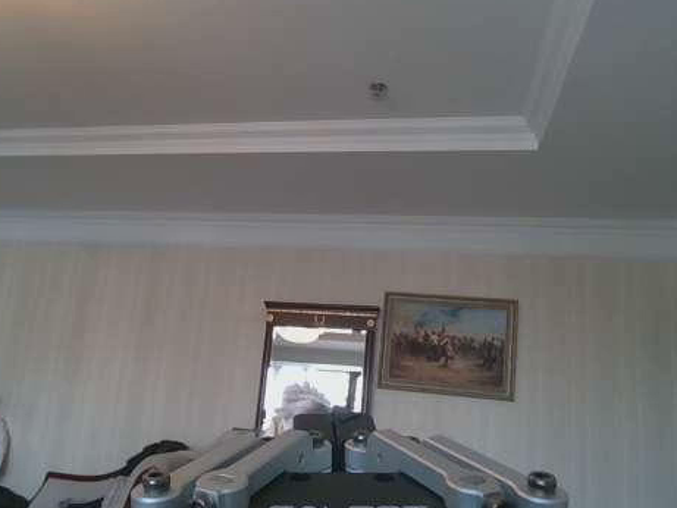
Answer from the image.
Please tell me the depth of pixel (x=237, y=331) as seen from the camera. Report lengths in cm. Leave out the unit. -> 381.7
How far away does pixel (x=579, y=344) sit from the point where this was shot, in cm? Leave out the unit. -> 346.3
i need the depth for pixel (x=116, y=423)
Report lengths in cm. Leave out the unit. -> 375.9
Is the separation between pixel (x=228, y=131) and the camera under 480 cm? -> Yes.
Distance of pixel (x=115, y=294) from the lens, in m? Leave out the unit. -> 4.047
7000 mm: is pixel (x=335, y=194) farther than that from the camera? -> No.
